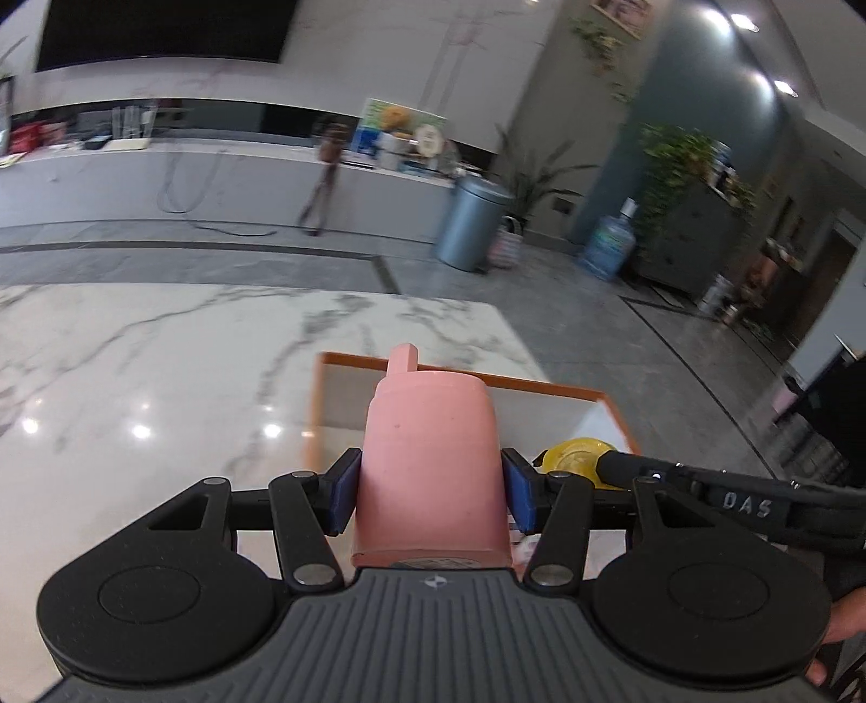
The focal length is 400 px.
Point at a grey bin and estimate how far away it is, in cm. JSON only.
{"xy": [479, 203], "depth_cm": 163.1}
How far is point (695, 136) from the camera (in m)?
2.037
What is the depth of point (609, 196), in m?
2.366
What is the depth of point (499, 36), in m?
1.480
